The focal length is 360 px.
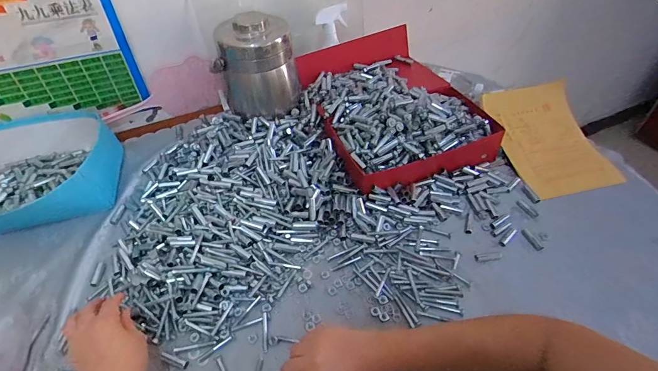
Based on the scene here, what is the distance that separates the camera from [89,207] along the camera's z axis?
0.674 metres

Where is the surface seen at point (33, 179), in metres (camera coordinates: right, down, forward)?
(-0.559, -0.011, 0.679)

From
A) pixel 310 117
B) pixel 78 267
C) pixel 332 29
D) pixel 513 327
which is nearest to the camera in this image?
pixel 513 327

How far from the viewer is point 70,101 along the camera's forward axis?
2.479ft

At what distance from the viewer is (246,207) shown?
0.611m

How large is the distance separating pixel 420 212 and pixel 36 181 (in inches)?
27.97

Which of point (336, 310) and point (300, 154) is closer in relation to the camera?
point (336, 310)

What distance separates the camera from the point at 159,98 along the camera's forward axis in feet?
2.808

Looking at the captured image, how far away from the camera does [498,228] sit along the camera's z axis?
611 mm

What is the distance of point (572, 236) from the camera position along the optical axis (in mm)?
596

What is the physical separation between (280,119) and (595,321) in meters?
0.637

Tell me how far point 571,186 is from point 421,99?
1.115 feet

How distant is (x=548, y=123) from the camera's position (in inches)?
29.32

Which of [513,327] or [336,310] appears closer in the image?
[513,327]

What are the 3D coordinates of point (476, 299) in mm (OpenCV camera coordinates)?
(217, 167, 528)

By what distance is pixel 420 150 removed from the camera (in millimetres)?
631

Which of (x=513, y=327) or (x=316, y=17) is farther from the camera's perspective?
(x=316, y=17)

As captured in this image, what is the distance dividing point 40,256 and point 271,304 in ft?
1.388

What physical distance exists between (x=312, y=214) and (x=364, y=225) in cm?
9.1

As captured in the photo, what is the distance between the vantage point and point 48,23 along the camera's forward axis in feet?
2.160

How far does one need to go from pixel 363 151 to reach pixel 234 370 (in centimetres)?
39.7

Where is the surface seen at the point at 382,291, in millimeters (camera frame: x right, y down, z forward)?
(80, 157, 536)

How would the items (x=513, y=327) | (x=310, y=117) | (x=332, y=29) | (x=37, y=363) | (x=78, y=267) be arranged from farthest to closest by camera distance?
(x=332, y=29) > (x=310, y=117) > (x=78, y=267) > (x=37, y=363) > (x=513, y=327)
